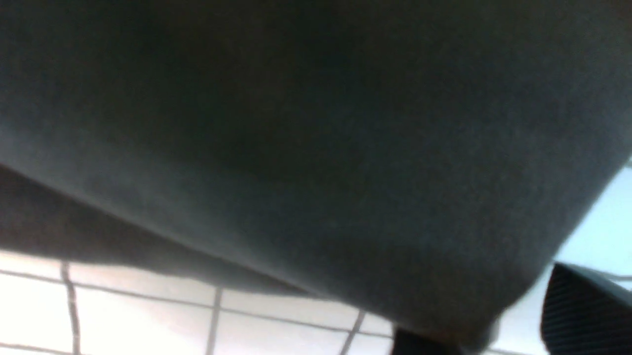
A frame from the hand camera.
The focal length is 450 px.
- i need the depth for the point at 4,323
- 15.5 cm
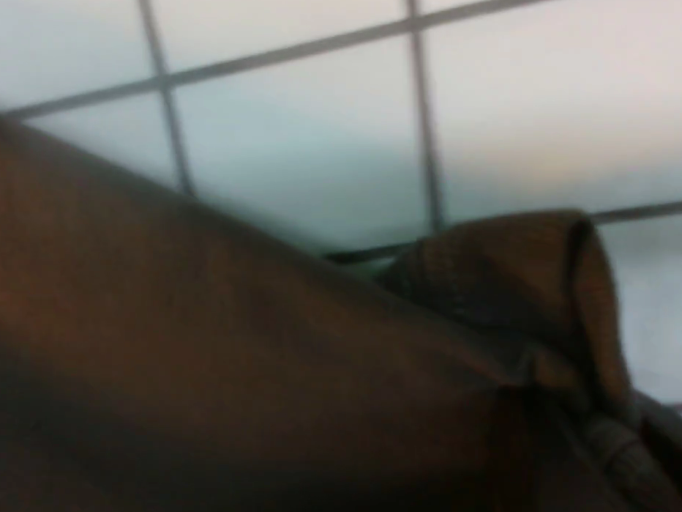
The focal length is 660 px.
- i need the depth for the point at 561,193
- 11.8 cm
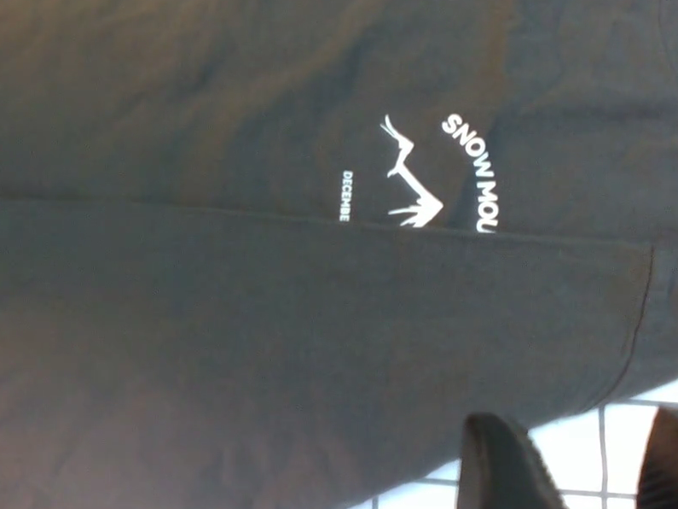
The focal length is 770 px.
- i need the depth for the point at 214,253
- 35.1 cm
